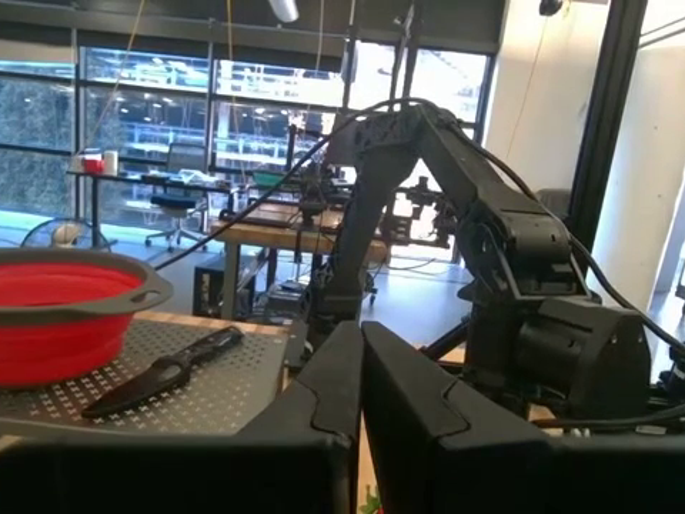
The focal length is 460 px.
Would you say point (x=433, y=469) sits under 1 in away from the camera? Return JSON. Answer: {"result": false}
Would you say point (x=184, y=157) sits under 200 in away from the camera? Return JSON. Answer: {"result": true}
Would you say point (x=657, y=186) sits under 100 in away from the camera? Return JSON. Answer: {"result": false}
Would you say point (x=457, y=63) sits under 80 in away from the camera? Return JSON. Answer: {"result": false}
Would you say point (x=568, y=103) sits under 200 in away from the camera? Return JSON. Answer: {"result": true}
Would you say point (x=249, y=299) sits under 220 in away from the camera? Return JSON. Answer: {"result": true}
